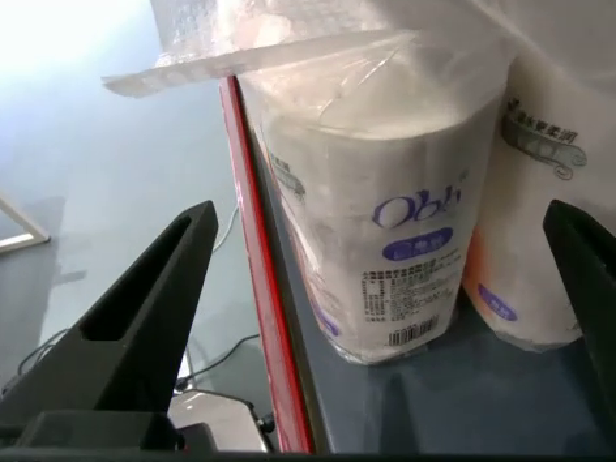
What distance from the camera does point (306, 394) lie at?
0.237m

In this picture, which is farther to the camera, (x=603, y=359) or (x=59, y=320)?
(x=59, y=320)

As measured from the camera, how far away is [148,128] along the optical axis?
1784 millimetres

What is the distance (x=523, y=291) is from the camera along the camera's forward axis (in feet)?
0.592

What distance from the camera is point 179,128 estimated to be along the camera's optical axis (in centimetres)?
174.3

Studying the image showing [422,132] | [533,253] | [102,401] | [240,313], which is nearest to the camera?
[102,401]

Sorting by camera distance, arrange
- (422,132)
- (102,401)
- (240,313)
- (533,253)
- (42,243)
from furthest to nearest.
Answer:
(42,243)
(240,313)
(533,253)
(422,132)
(102,401)

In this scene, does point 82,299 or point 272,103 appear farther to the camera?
point 82,299

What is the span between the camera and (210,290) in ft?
4.351

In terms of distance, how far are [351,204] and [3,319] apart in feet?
5.438

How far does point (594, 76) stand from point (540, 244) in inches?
2.71

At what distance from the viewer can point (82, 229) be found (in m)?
1.563

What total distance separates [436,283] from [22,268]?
5.585 ft

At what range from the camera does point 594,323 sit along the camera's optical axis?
0.094 meters

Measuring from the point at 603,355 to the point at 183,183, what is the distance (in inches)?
62.37

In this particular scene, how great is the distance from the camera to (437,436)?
209mm

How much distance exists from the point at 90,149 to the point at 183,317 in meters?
1.913

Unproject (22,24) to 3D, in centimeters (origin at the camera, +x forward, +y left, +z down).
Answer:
(252.4, 158.3, -115.8)

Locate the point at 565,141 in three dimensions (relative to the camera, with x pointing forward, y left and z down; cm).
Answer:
(11.7, -7.5, -2.6)

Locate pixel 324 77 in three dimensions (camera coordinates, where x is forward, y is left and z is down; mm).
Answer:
(108, -4, -39)

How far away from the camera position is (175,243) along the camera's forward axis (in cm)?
11.3

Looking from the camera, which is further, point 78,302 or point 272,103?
point 78,302

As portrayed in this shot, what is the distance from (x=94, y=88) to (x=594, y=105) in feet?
7.430
